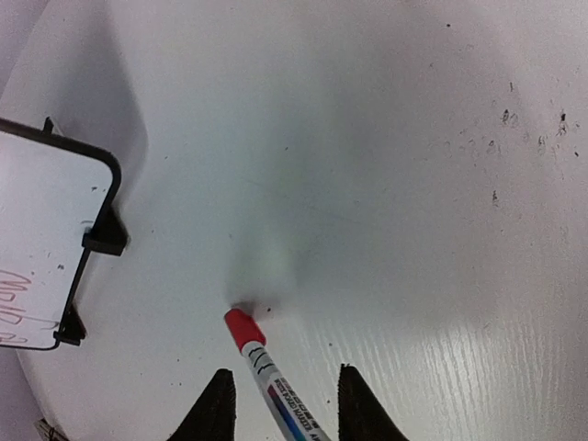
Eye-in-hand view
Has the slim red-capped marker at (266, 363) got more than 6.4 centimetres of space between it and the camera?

Yes

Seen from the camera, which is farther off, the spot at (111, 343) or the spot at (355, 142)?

spot at (111, 343)

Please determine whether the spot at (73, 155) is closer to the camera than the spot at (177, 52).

Yes

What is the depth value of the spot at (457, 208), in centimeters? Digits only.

11.4

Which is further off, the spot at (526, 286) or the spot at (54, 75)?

spot at (54, 75)

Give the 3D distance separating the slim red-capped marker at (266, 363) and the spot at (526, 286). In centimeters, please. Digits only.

11.3

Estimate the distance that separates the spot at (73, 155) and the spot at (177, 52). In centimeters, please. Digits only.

8.8

